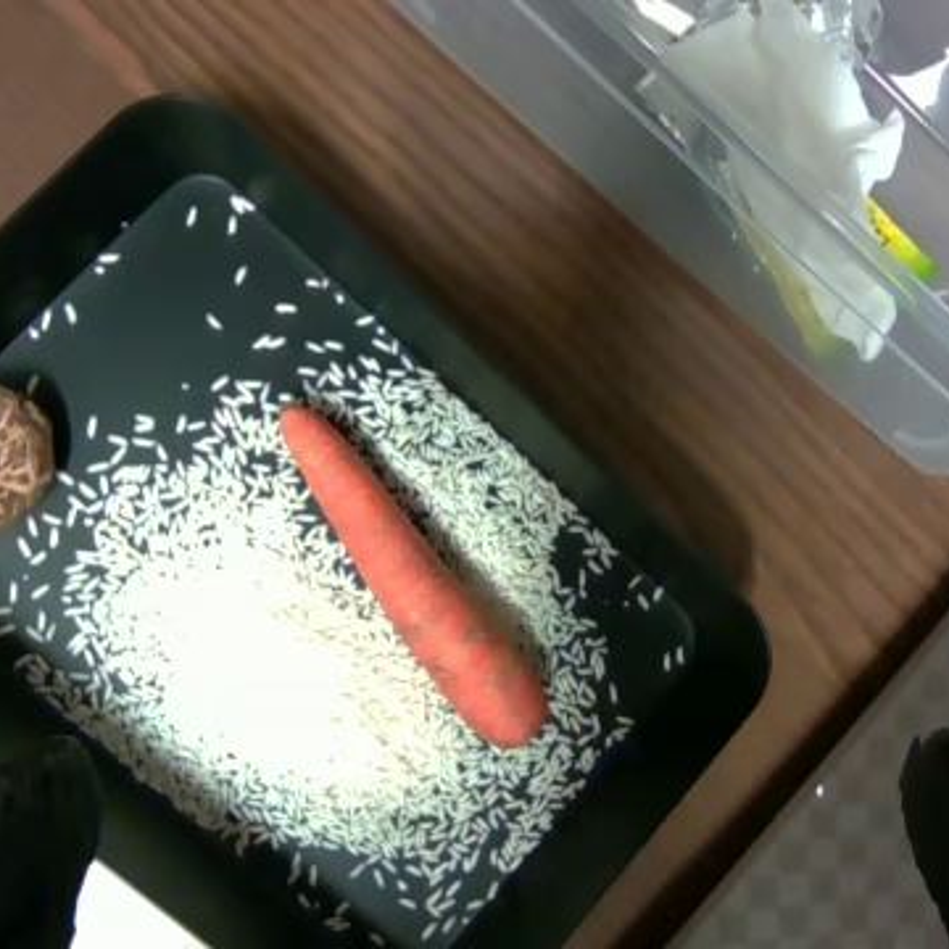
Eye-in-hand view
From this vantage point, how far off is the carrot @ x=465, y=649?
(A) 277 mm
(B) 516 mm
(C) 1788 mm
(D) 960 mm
(A) 277 mm
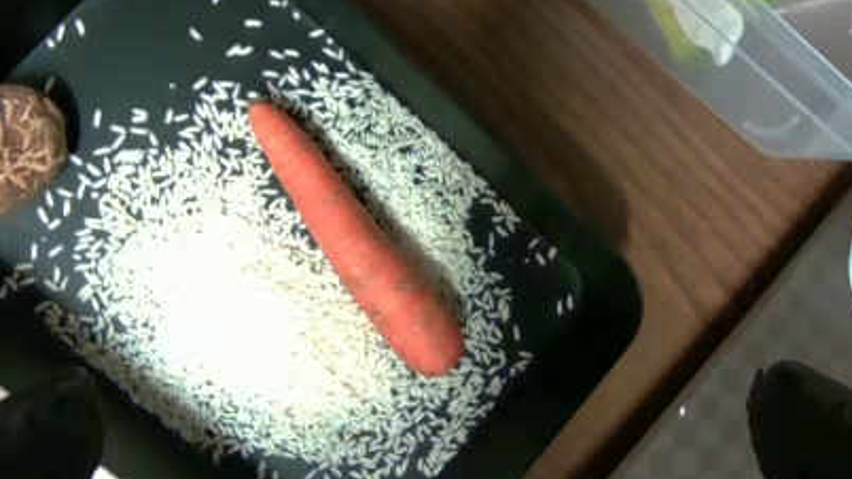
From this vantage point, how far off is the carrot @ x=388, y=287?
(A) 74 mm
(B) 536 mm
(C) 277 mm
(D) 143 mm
(C) 277 mm
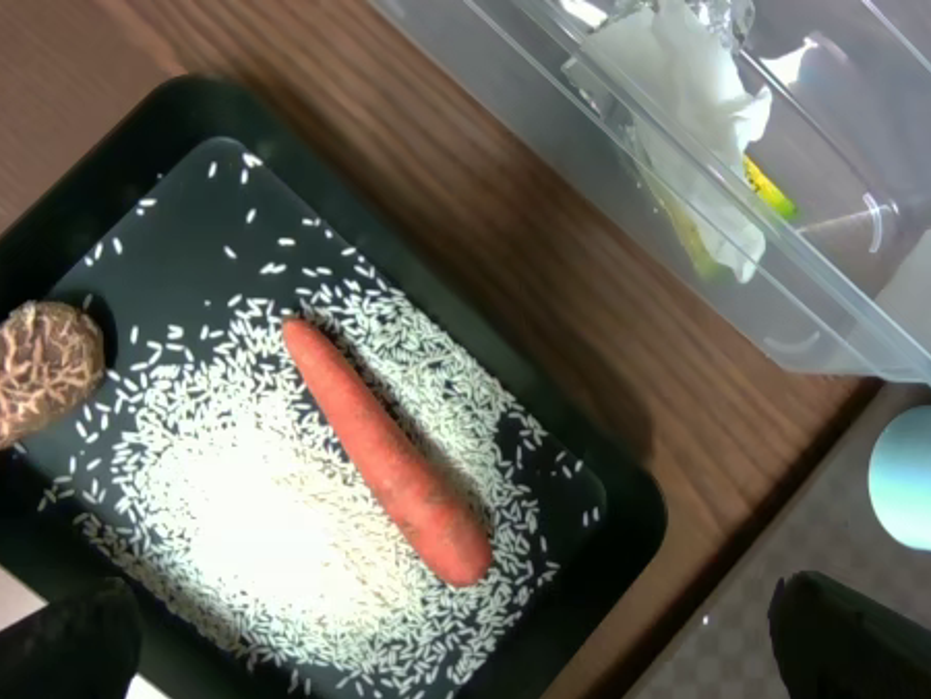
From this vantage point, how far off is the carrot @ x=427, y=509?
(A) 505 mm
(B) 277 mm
(B) 277 mm
